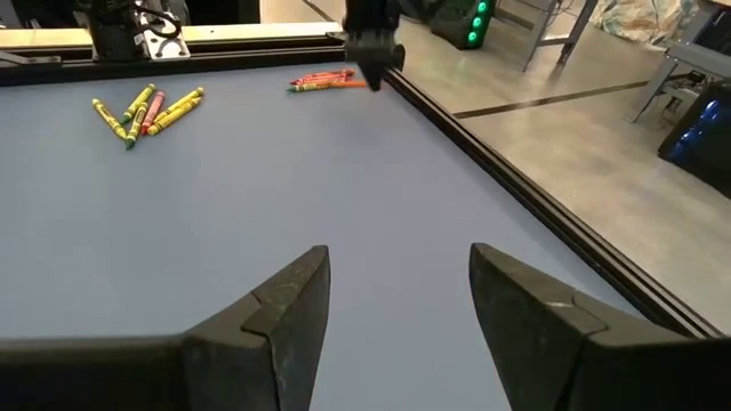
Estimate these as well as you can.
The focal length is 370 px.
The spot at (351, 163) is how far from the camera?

0.428 m

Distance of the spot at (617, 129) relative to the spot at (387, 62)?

2.798 m

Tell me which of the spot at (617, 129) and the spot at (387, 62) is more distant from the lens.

The spot at (617, 129)

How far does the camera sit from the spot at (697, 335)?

0.296 m

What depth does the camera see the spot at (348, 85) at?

0.571 m

